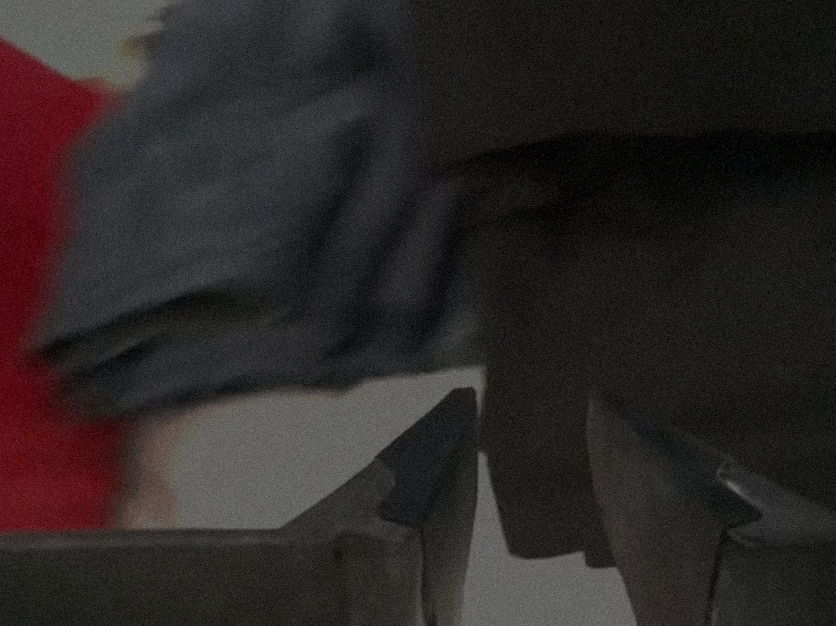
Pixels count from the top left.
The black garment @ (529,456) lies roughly 12 cm from the fingertips.
